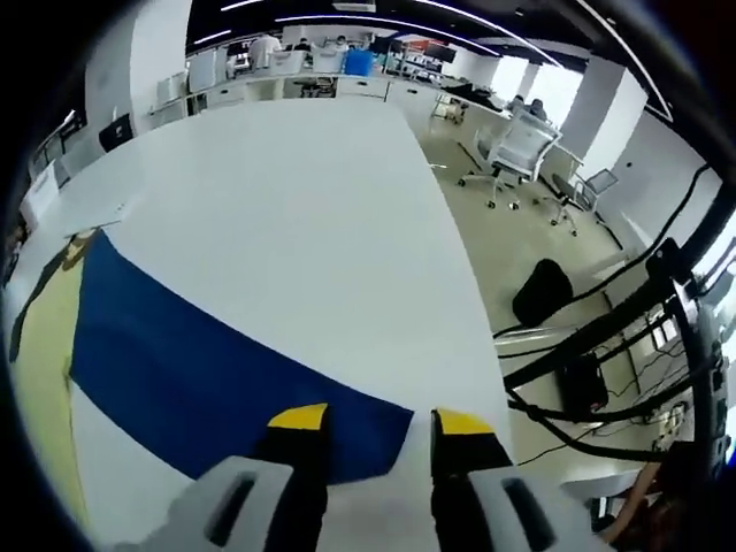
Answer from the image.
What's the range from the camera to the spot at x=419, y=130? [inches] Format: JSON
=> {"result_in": 66.2}
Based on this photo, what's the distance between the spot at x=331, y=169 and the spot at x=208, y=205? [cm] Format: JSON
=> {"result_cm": 15.3}
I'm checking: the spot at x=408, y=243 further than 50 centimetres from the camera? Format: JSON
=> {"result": false}
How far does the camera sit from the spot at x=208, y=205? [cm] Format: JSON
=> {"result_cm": 20.3}
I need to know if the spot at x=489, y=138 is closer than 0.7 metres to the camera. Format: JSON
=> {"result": false}
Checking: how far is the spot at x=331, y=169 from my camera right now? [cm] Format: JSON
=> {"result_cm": 26.6}
